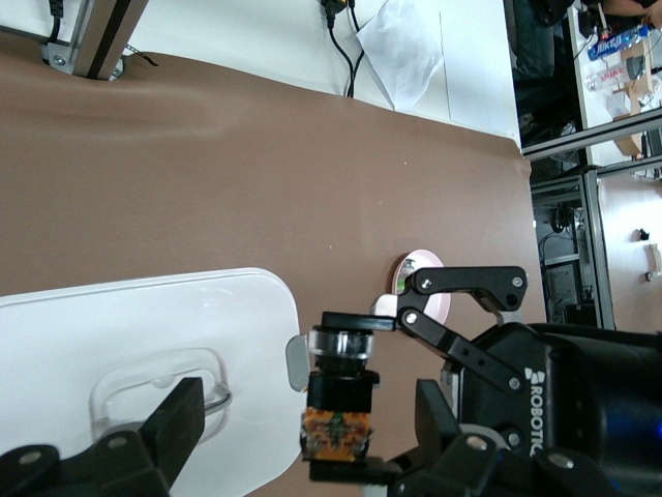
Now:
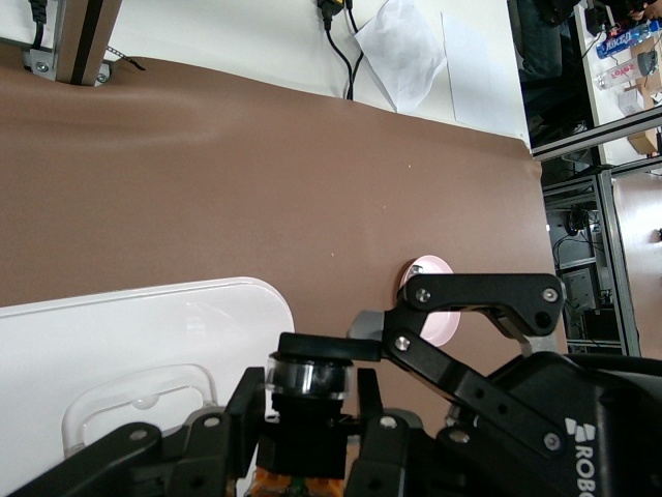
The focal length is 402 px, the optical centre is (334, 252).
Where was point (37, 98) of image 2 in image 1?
[55, 91]
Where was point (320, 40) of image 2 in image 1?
[323, 38]
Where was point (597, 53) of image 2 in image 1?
[588, 55]
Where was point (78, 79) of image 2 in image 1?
[94, 73]
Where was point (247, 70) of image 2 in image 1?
[253, 67]
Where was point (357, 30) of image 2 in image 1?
[358, 29]
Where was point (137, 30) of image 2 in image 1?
[151, 27]
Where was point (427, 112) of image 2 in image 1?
[424, 110]
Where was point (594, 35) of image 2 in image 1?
[586, 37]
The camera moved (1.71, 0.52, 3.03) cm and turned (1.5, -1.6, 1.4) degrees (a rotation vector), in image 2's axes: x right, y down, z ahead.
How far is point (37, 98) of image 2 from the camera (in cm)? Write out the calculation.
In image 1: (55, 91)
Lens distortion: small
Without the rotation = (55, 91) rotated by (-1.5, 1.6, -1.4) degrees = (70, 112)
Parallax in x = 70 - 37 = 33 px
Pixels from centre = 70 - 334 = -264 px
Depth = (focal length * move right - pixels from centre * move ahead) / parallax = (402 * 1.71 - (-264) * 3.03) / 33 = (687.42 - (-799.92)) / 33 = 1487.34 / 33 = 45.1 cm
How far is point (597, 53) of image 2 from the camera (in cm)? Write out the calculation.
In image 1: (588, 55)
Lens distortion: small
Without the rotation = (588, 55) rotated by (-1.5, 1.6, -1.4) degrees = (596, 58)
Parallax in y = 58 - 53 = 5 px, too small to triangulate
Depth ≈ 183.1 cm
